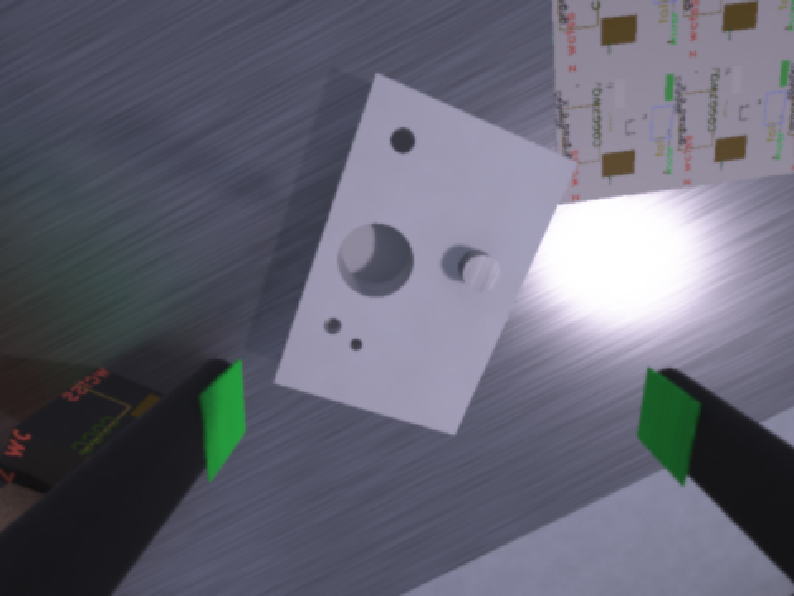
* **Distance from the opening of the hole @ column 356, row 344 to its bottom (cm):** 1.1 centimetres
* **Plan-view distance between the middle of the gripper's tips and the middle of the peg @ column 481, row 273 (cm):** 4.2 centimetres
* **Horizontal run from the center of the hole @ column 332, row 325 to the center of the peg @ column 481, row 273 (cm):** 9.2 centimetres
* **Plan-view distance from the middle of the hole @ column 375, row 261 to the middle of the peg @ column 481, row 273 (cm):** 5.9 centimetres
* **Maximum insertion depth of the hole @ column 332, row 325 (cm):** 1.1 centimetres
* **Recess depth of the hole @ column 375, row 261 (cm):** 3.4 centimetres
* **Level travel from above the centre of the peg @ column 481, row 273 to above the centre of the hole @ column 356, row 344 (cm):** 8.6 centimetres
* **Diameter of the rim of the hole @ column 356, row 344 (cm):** 0.8 centimetres
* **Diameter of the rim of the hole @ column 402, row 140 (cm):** 1.3 centimetres
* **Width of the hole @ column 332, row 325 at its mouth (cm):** 1.1 centimetres
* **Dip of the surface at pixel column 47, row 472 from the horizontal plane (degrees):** 0 deg
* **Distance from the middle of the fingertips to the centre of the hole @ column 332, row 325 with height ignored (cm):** 5.7 centimetres
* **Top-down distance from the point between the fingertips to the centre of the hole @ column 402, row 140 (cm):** 6.9 centimetres
